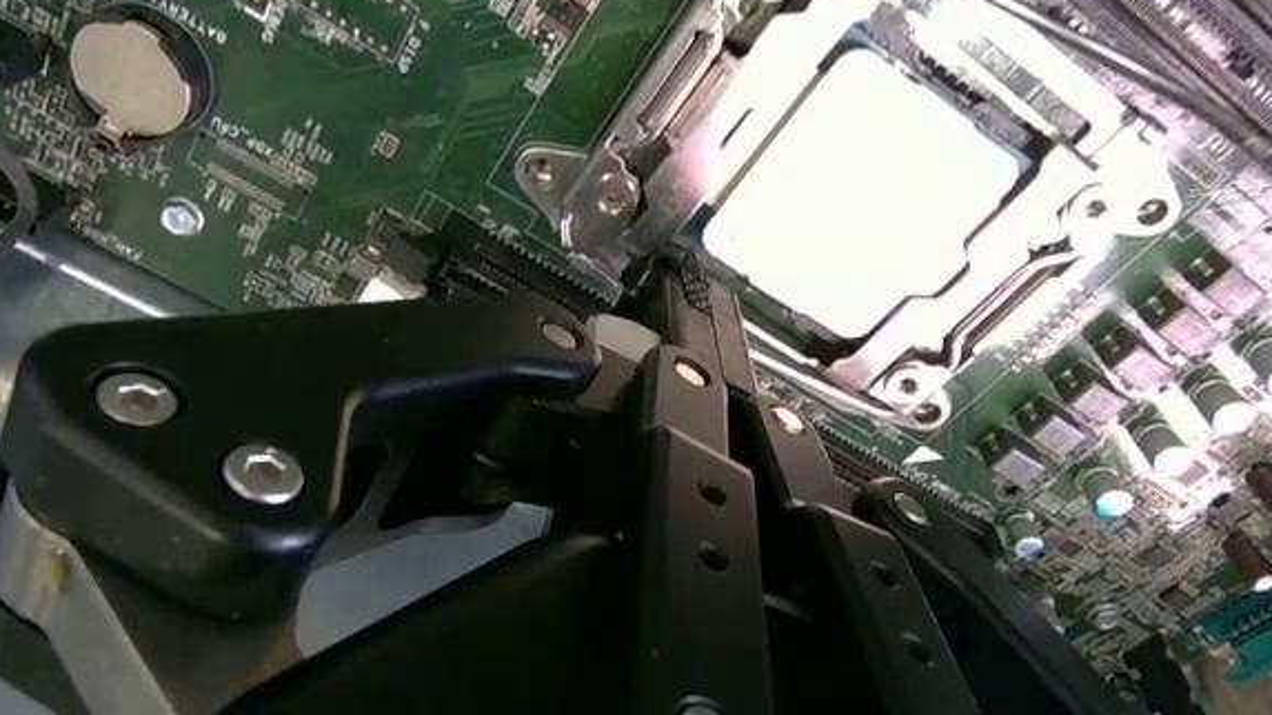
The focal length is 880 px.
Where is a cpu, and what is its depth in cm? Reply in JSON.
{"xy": [862, 192], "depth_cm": 15.0}
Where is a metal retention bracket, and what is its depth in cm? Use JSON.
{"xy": [642, 156], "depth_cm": 15.1}
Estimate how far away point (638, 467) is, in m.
0.098
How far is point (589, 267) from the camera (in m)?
0.167
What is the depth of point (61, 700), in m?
0.082
